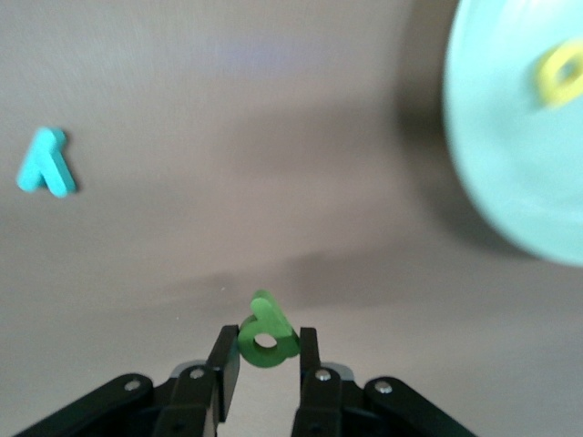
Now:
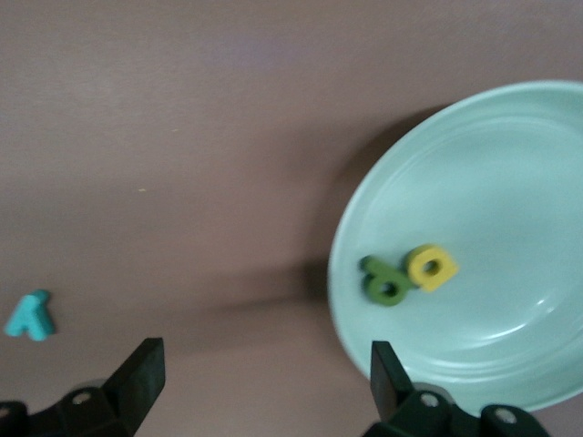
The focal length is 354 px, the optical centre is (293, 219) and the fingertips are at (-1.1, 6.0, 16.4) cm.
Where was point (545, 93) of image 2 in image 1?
out of view
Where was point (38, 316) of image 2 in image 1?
[56, 163]
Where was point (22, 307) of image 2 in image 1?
[36, 147]
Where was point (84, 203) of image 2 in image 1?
out of view
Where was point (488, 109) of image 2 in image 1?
out of view
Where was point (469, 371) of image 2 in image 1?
out of view
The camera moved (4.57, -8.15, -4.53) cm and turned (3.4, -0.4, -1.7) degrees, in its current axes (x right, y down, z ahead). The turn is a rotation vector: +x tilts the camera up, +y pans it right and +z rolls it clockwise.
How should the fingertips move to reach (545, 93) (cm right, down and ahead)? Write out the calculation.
Match in image 1: out of view, so can't triangulate
Depth ≈ 16.9 cm
Right of the camera ≈ 12.2 cm
Down from the camera ≈ -6.1 cm
From the fingertips = (right, down, depth) - fingertips = (12.2, -6.1, 16.9) - (-1.1, 6.0, 16.4) = (13.3, -12.1, 0.5) cm
Between the fingers? no
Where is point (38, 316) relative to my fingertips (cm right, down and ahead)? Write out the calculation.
Match in image 1: (56, 163)
Lens distortion: small
With the camera's turn undone = (56, 163) rotated by (-3.4, 0.4, 1.7) degrees = (63, 178)
Parallax in y = 178 - 316 = -138 px
Pixels from centre = 178 - 219 = -41 px
Depth = (focal length · move down - pixels from centre · move ahead) / parallax = (354 · (-8.15) - (-41) · (-4.53)) / (-138) = (-2885.1 - 185.73) / (-138) = -3070.83 / (-138) = 22.3 cm
Right of the camera ≈ -16.3 cm
Down from the camera ≈ 6.2 cm
From the fingertips = (right, down, depth) - fingertips = (-16.3, 6.2, 22.3) - (-1.1, 6.0, 16.4) = (-15.2, 0.2, 5.9) cm
Between the fingers? no
